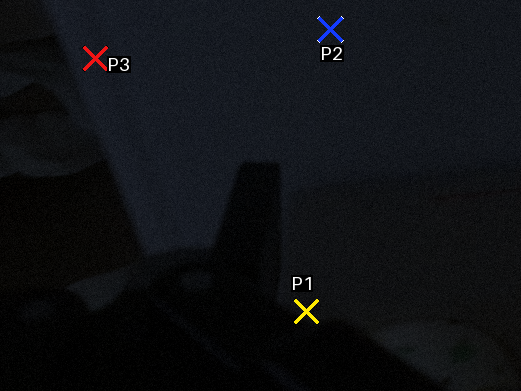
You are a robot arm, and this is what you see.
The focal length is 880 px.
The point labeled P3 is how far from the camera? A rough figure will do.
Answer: 0.38 m.
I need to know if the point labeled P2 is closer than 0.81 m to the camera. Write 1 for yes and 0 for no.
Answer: 1
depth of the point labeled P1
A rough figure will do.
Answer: 0.37 m.
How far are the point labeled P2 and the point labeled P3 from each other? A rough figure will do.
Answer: 0.10 m.
